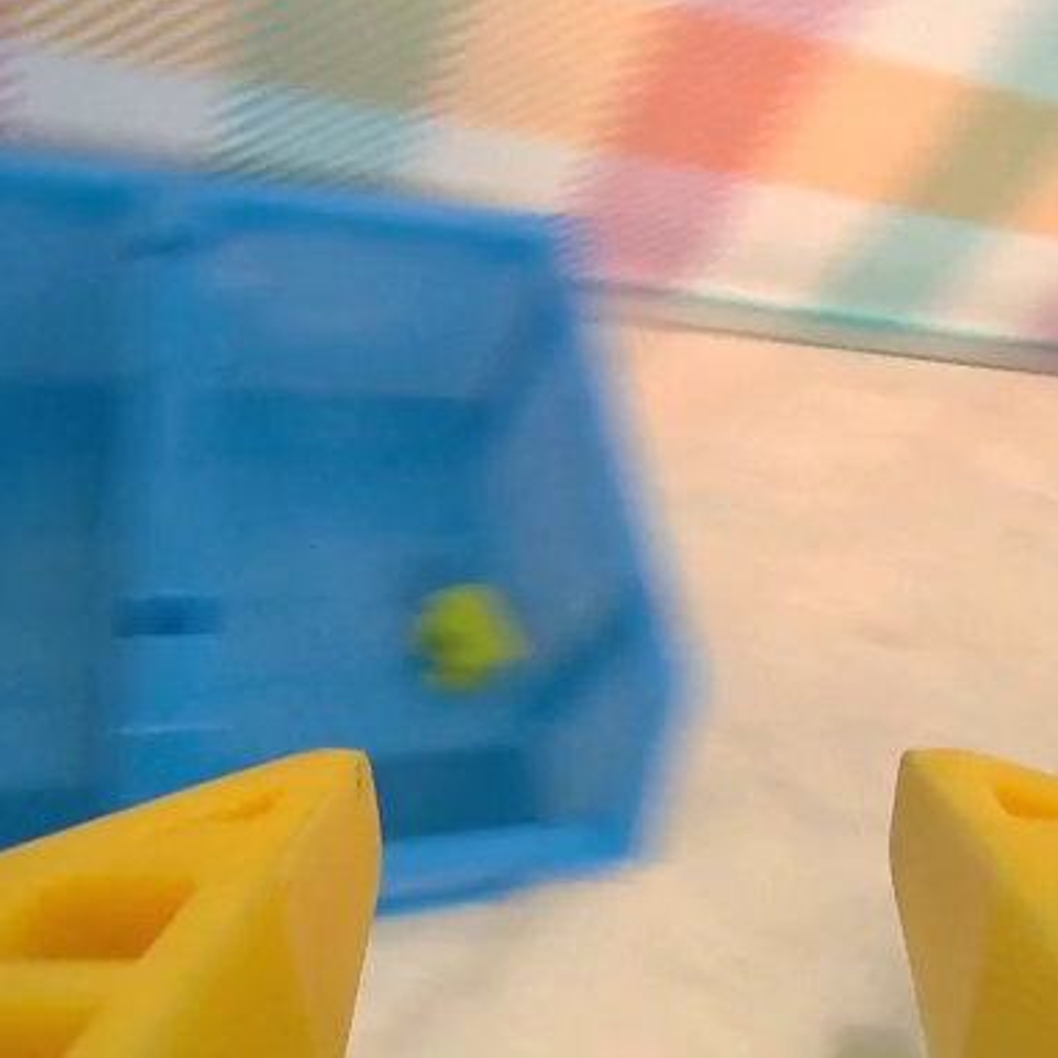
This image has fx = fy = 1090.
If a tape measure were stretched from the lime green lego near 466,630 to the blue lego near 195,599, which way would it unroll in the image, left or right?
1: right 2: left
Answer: 2
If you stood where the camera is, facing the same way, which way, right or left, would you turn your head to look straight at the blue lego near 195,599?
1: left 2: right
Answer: 1
